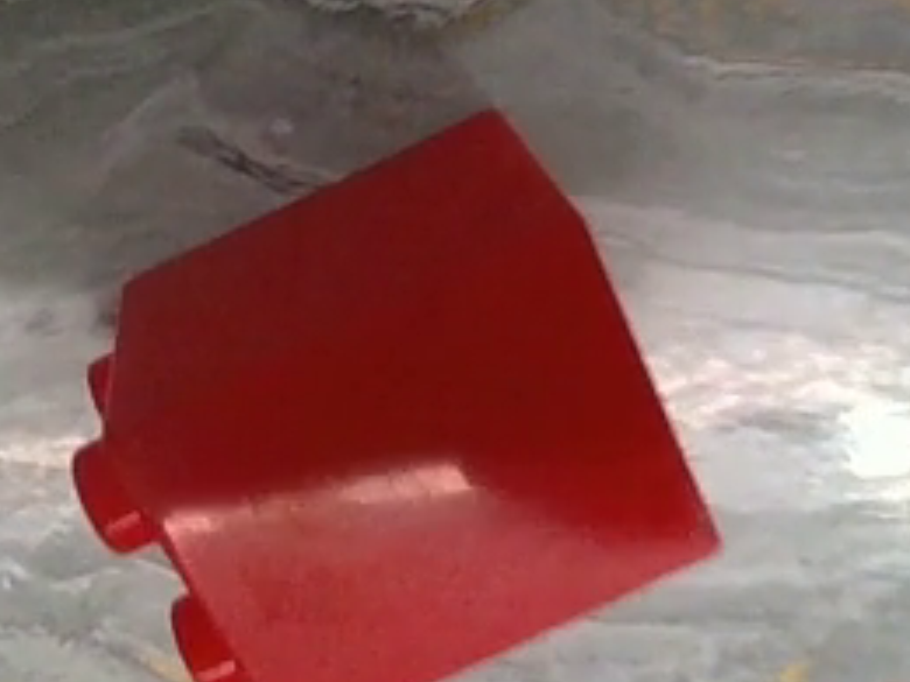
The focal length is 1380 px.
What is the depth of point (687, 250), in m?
0.134
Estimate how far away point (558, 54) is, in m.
0.125
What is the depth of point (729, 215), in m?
0.133
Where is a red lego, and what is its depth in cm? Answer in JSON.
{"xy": [400, 428], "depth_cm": 10.1}
